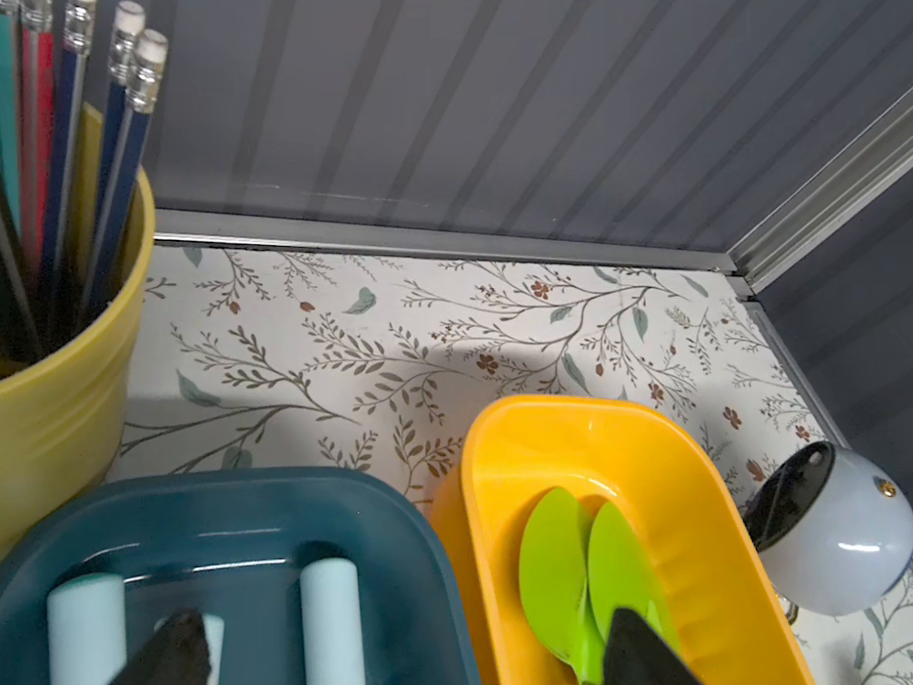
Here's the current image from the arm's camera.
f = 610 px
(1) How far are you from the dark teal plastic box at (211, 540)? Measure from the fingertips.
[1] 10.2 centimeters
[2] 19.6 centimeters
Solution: 2
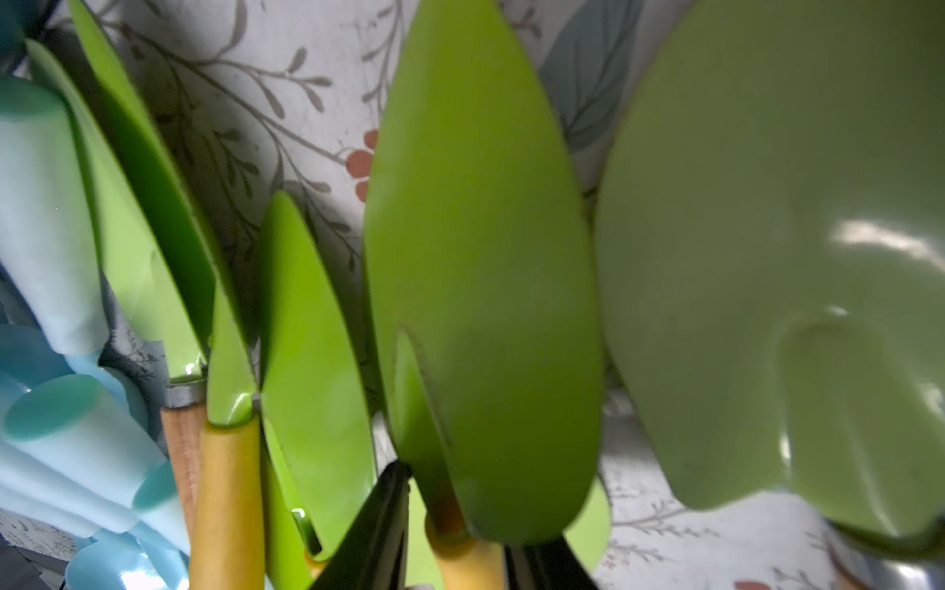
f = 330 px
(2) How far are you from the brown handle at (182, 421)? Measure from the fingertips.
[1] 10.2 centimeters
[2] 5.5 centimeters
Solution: 1
